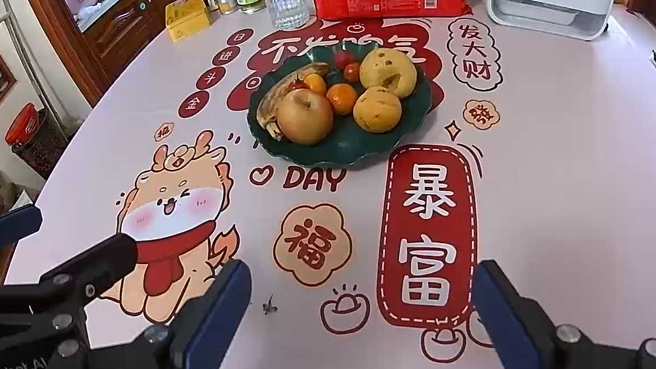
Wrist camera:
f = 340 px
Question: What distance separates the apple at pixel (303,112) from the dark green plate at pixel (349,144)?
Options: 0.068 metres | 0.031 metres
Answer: 0.068 metres

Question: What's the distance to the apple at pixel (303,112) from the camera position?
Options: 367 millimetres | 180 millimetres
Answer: 367 millimetres

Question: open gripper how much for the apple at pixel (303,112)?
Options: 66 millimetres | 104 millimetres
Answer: 66 millimetres

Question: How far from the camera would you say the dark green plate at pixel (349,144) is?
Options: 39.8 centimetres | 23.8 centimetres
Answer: 39.8 centimetres

